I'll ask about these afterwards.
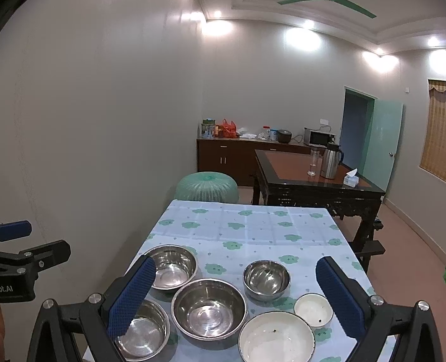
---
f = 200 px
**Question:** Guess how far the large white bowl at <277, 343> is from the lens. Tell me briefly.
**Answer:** Approximately 311 mm.

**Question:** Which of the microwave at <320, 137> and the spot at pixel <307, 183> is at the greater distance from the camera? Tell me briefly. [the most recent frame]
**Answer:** Farther: the microwave at <320, 137>

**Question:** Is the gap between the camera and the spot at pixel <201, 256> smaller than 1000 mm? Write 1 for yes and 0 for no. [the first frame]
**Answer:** 1

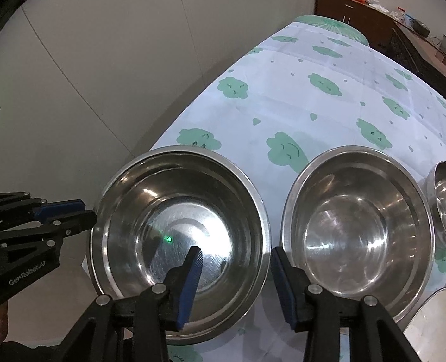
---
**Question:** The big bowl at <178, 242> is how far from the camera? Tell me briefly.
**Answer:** 195 mm from the camera.

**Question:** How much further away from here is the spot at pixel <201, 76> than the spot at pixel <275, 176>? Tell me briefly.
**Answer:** I'd say 436 mm.

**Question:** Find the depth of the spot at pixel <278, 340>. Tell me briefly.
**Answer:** Estimated at 141 mm.

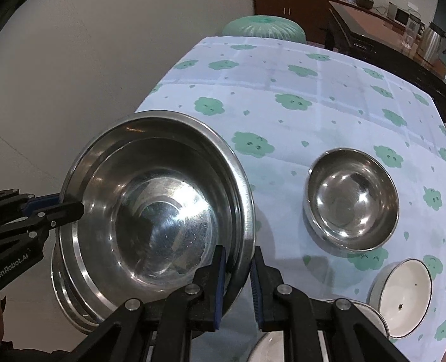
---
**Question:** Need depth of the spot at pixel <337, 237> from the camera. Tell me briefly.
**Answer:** Roughly 180 mm from the viewpoint.

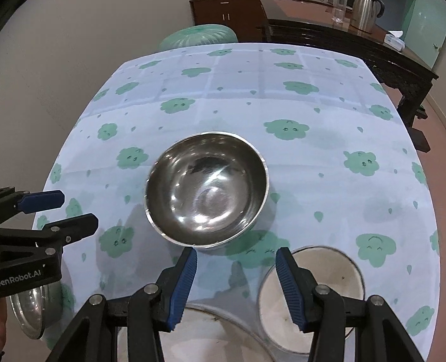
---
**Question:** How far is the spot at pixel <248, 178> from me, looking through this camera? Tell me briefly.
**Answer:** The camera is 196 mm from the spot at pixel <248, 178>.

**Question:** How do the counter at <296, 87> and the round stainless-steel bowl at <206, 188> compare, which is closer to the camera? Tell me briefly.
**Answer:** The closer one is the round stainless-steel bowl.

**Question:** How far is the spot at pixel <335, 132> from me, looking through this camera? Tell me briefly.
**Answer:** That's 265 mm.

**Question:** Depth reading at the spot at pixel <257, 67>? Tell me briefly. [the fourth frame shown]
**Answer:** Approximately 378 mm.

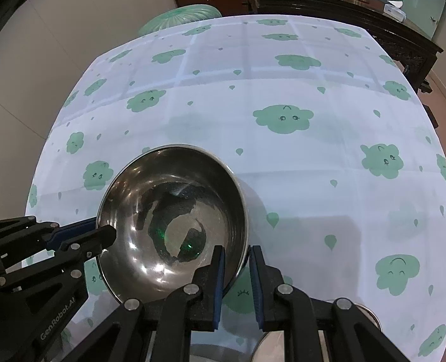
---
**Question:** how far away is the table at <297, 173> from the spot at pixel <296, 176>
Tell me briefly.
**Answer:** That's roughly 3 mm.

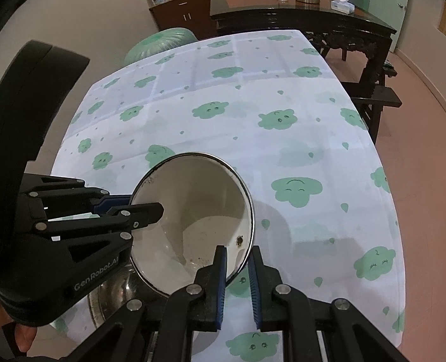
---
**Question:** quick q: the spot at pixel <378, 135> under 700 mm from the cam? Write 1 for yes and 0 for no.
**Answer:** 0

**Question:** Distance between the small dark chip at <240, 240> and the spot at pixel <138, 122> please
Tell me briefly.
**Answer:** 350 mm

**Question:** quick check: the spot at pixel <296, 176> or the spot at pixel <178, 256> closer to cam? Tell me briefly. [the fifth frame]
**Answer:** The spot at pixel <178, 256> is in front.

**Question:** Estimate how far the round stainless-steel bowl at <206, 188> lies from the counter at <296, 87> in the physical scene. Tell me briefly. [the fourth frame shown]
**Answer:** ~273 mm

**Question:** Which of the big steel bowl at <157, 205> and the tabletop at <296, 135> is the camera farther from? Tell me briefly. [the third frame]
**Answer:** The farther one is the tabletop.

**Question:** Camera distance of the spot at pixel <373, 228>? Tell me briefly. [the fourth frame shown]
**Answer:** About 188 mm from the camera.

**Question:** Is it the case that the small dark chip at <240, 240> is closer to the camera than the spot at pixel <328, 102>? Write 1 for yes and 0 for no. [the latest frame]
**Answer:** 1

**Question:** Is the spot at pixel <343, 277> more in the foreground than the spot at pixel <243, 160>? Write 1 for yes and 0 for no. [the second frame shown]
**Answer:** 1

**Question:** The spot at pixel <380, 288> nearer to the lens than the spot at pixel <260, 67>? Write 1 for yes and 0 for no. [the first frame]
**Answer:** 1

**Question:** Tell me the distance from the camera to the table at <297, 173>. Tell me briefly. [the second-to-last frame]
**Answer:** Somewhere near 178 mm.

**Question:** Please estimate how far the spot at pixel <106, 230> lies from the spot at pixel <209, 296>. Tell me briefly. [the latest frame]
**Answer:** Roughly 71 mm.

